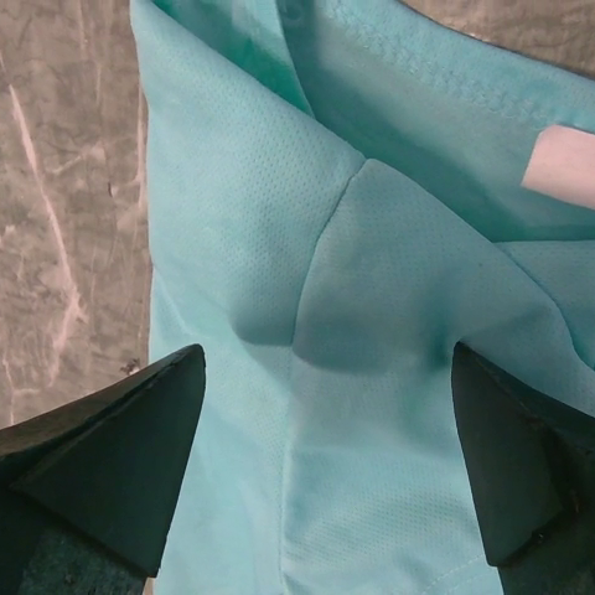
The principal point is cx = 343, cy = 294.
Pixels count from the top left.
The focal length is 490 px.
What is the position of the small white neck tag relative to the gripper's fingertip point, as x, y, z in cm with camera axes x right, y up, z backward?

[6.0, 4.8, 3.7]

